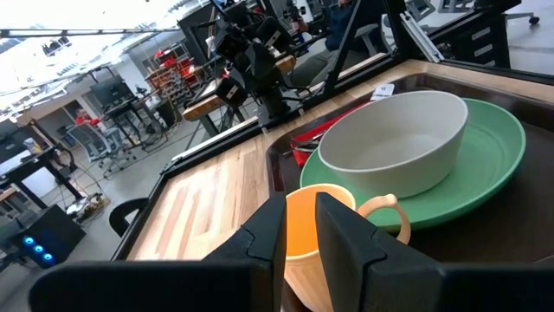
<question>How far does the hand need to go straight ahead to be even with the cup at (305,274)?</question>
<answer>6.8 cm.</answer>
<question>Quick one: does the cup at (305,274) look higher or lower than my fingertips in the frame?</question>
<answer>Lower.</answer>
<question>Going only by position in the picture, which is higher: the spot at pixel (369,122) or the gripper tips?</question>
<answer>The spot at pixel (369,122).</answer>
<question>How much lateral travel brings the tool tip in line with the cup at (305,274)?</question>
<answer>0.9 cm right.</answer>
